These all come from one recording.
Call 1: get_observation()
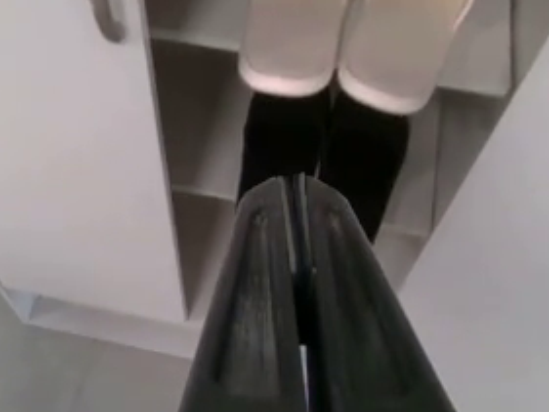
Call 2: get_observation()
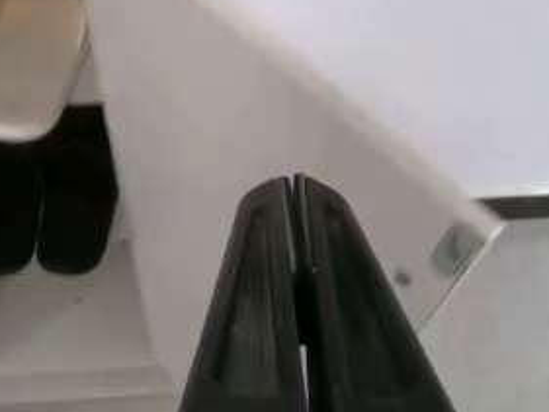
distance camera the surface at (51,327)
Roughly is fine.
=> 97 centimetres
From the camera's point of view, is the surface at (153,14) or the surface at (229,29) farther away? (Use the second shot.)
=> the surface at (153,14)
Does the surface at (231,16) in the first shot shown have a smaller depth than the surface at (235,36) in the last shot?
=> no
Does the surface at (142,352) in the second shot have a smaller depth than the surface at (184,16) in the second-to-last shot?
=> no
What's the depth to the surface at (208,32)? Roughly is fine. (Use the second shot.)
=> 31 centimetres
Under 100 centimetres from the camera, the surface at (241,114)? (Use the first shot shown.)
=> yes
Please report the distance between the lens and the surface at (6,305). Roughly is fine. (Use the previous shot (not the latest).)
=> 104 centimetres
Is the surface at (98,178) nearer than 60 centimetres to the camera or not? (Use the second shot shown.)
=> no
